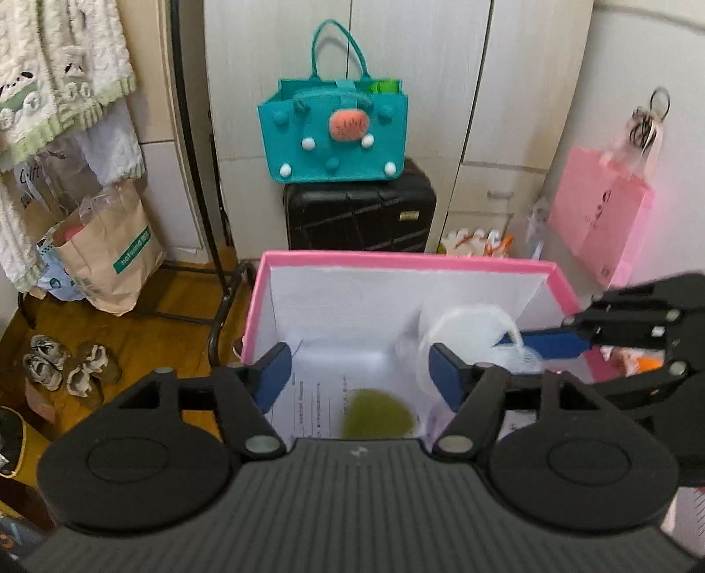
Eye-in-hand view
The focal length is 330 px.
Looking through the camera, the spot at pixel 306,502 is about 4 centimetres away.
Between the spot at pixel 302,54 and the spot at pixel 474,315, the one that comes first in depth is the spot at pixel 474,315.
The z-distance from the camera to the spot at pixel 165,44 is 64 centimetres.
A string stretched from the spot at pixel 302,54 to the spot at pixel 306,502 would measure 83 centimetres.
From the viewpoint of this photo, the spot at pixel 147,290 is 110 centimetres away.
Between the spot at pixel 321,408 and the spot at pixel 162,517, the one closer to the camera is the spot at pixel 162,517.
